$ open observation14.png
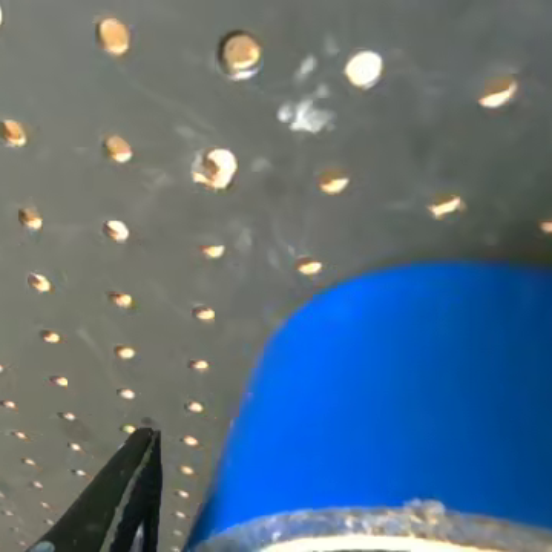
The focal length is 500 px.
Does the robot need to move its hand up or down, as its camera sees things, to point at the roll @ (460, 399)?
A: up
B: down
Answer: A
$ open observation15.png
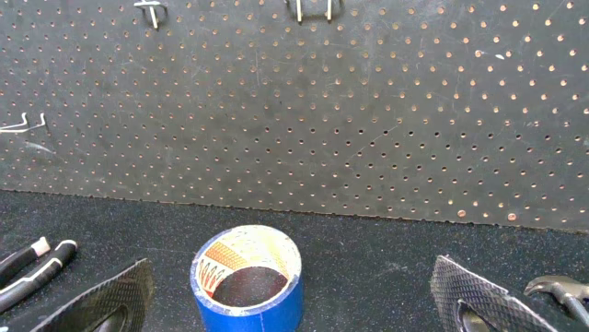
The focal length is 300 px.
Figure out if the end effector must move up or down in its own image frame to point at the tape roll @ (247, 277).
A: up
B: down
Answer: B
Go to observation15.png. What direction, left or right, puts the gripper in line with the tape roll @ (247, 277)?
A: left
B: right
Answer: A
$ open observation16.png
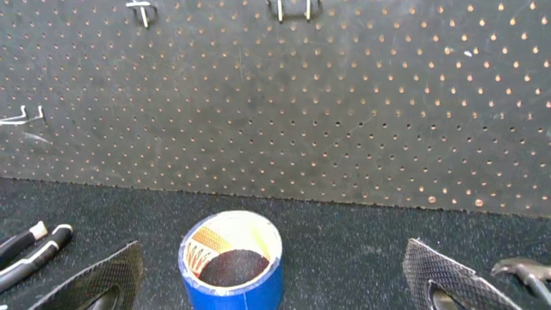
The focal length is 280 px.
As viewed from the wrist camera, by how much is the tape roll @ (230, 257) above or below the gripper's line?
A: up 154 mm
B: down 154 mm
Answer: B
